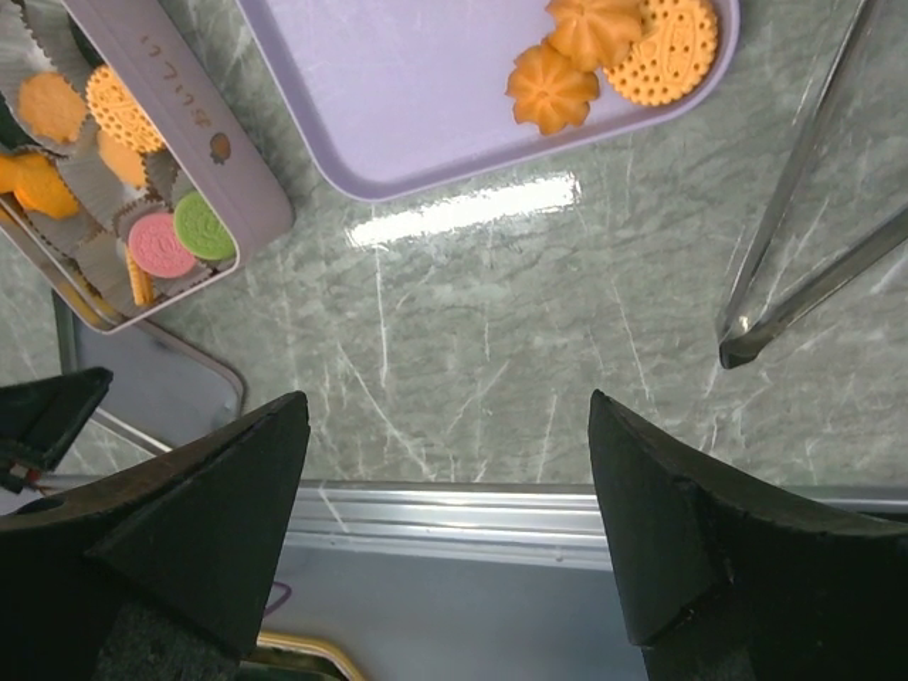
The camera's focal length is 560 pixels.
Prompt: In this wrist-cam shot, is the pink disc on the left or the right side of the fingers? Use a full sentence.
Response: Relative to the gripper, the pink disc is on the left.

Prompt: how much left or right till im lined up with the round orange cookie at 670,63
No need to be exact. Use a full sentence.
Response: The lateral offset of the round orange cookie at 670,63 from the gripper fingertips is 9 cm right.

Prompt: State whether the tray at 392,84 appears left or right of the gripper. Use a full sentence.
Response: Relative to the end effector, the tray at 392,84 falls on the left.

Prompt: Find the depth of the tray at 392,84. No need to be exact. Use a full sentence.
Response: The range from the camera to the tray at 392,84 is 29 cm.

Prompt: Along the direction of approach, how far does the round orange cookie at 670,63 lie ahead of the tips? No need to be exact. Use a full sentence.
Response: In the gripper's forward direction, the gap from the tips to the round orange cookie at 670,63 measures 16 cm.

Prompt: Moving forward 10 cm along where it's aimed, does the hand stay short of the pink disc?
Response: yep

